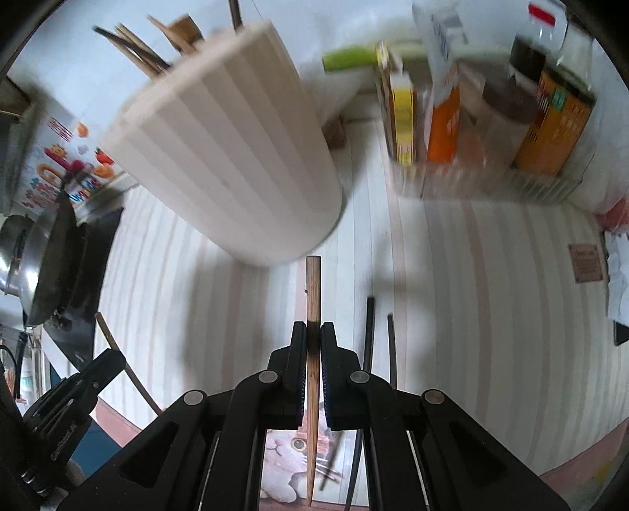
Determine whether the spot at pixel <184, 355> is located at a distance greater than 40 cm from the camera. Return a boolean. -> False
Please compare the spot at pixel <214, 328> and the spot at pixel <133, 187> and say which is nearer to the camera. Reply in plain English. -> The spot at pixel <214, 328>, I think.
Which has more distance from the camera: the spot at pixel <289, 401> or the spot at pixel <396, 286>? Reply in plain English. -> The spot at pixel <396, 286> is the more distant one.
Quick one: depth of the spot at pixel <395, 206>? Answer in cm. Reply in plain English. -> The camera is 27.9 cm from the spot at pixel <395, 206>.
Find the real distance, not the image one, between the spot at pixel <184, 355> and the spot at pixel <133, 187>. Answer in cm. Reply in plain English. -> I'd say 49.7 cm.
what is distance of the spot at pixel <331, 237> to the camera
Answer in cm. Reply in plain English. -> It's 28.8 cm away.
